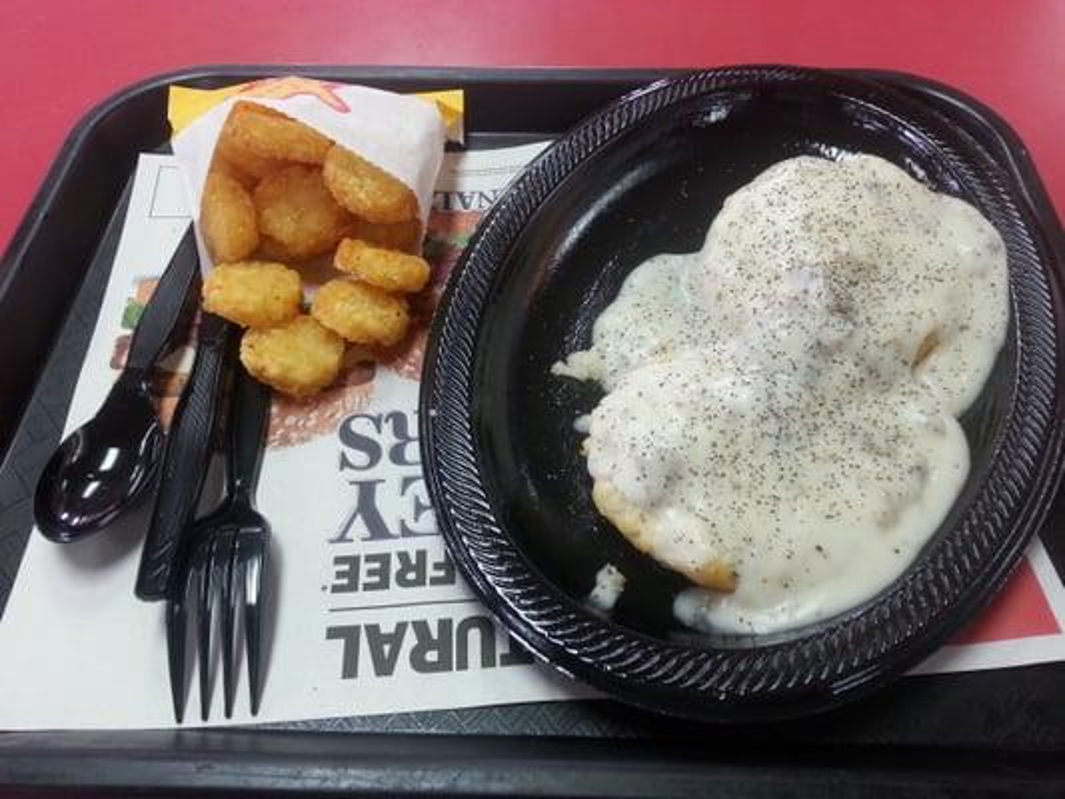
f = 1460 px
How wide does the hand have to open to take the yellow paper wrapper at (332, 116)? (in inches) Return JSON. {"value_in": 4.6}
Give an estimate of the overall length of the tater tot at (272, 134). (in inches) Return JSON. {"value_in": 1.7}
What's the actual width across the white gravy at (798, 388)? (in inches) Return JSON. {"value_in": 5.6}
